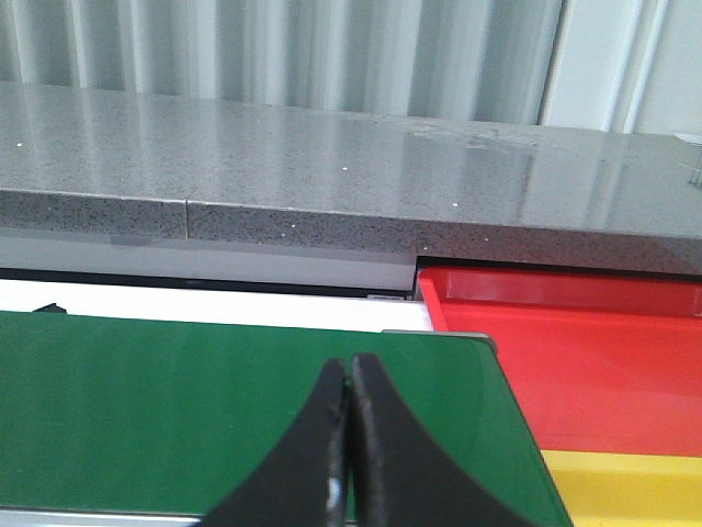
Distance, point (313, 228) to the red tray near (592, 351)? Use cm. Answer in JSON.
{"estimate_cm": 28.1}
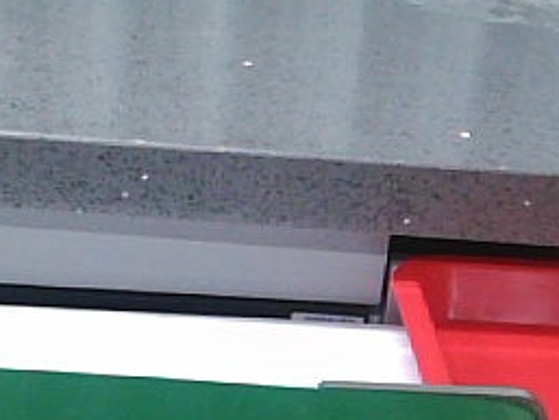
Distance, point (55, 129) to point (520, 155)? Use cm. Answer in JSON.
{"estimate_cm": 22.9}
